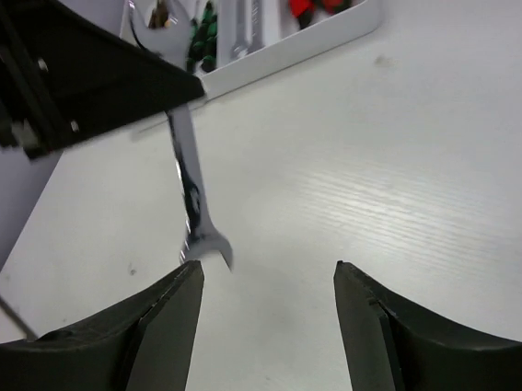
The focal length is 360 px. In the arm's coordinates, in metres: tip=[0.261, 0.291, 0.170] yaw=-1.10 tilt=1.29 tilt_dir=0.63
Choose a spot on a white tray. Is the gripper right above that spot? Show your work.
White tray: pixel (289, 45)
Going straight down, the gripper lands at: (368, 317)
Offset right in the picture ~ -0.045 m
Offset up in the picture ~ 0.280 m
Picture right, in the arm's axes = (cos(yaw), sin(yaw)) = (cos(-1.10), sin(-1.10)) = (0.454, -0.891)
Picture up, in the arm's axes = (-sin(yaw), cos(yaw)) = (0.891, 0.454)
Move = offset right * picture right + offset up * picture up = -0.045 * (0.454, -0.891) + 0.280 * (0.891, 0.454) = (0.229, 0.167) m
Goal = tip + move = (0.261, 0.291) + (0.229, 0.167) = (0.490, 0.458) m
Length of the move = sqrt(0.229**2 + 0.167**2) = 0.283 m
Lined up (within 0.02 m)? 0.283 >= 0.02, so no
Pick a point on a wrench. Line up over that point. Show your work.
Wrench: pixel (197, 243)
Going straight down, the gripper lands at: (368, 317)
Offset right in the picture ~ -0.096 m
Offset up in the picture ~ 0.048 m
Picture right, in the arm's axes = (cos(yaw), sin(yaw)) = (cos(-1.10), sin(-1.10)) = (0.454, -0.891)
Picture up, in the arm's axes = (-sin(yaw), cos(yaw)) = (0.891, 0.454)
Move = offset right * picture right + offset up * picture up = -0.096 * (0.454, -0.891) + 0.048 * (0.891, 0.454) = (-0.001, 0.107) m
Goal = tip + move = (0.261, 0.291) + (-0.001, 0.107) = (0.260, 0.398) m
Length of the move = sqrt((-0.001)**2 + 0.107**2) = 0.107 m
Lined up before the move (within 0.02 m)? 0.107 >= 0.02, so no
